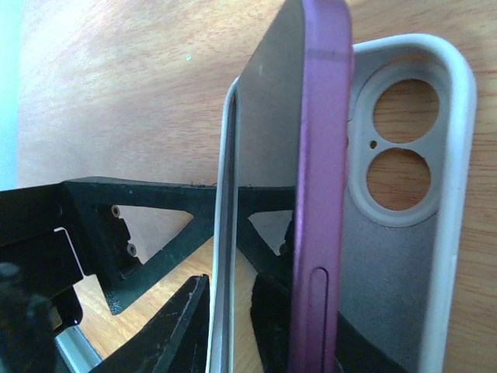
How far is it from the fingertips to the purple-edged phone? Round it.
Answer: 7cm
